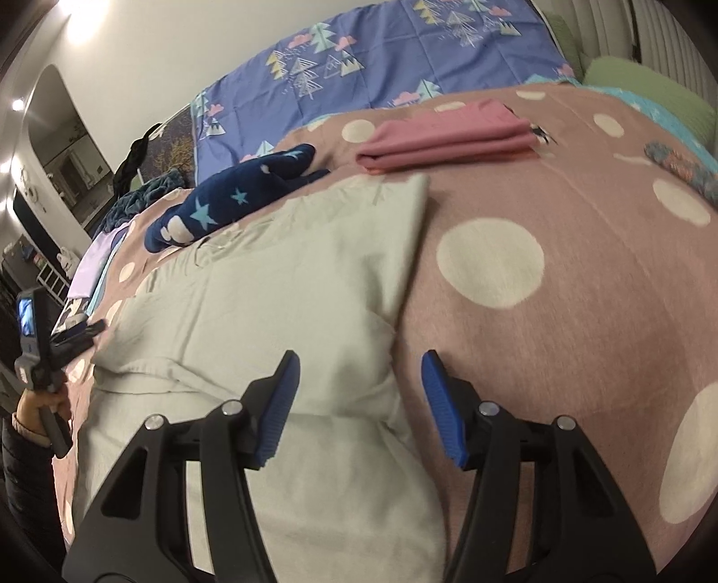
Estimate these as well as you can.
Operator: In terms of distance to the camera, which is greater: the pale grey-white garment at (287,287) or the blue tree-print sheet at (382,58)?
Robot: The blue tree-print sheet
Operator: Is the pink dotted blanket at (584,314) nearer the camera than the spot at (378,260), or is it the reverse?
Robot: The pink dotted blanket at (584,314)
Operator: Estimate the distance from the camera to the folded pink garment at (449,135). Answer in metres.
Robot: Approximately 0.235 meters
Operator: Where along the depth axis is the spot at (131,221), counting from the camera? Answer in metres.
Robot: Approximately 0.666 meters
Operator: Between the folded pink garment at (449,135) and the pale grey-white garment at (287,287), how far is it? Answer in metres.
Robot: Approximately 0.210 meters
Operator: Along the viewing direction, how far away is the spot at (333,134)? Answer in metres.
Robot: Approximately 0.518 meters
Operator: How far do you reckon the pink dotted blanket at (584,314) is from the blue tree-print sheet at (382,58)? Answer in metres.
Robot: Approximately 0.961 meters
